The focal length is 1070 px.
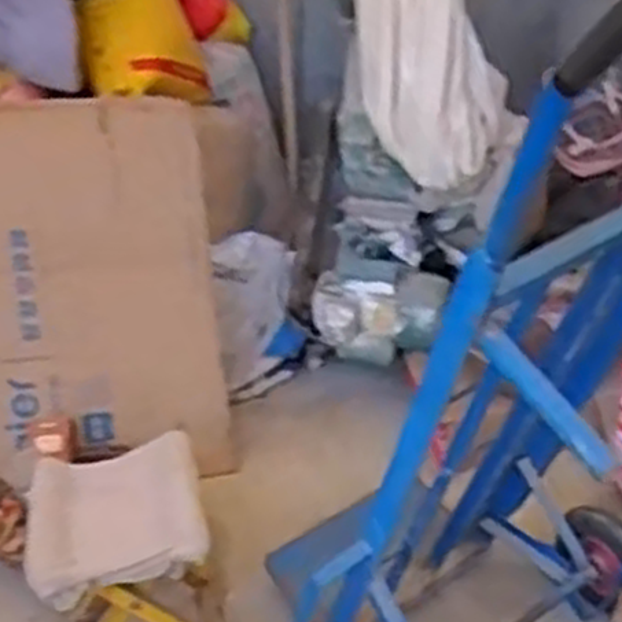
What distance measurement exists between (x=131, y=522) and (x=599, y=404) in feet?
2.903

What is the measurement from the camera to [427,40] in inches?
80.11

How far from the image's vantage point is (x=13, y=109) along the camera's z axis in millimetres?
2181

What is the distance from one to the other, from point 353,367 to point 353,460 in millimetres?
249

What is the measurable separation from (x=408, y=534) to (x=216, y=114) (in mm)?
1165

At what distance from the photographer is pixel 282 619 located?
1.816 m

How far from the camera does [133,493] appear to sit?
1782mm

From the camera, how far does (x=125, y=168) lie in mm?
2234

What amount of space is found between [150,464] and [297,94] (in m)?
1.005

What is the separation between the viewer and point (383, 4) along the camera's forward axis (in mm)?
2058

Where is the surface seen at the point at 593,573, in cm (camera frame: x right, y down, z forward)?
(48.0, 44.4, 175.3)

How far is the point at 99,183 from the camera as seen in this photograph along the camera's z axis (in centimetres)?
222.2

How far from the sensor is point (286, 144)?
273.3 cm

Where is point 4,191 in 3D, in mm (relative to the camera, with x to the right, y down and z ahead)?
(-587, -224, 2173)

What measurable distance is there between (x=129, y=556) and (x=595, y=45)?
1.088 m

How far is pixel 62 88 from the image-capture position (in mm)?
2212

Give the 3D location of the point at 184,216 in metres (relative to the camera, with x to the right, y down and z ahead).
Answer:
(-0.257, -0.190, 2.283)

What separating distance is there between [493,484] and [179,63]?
3.704ft
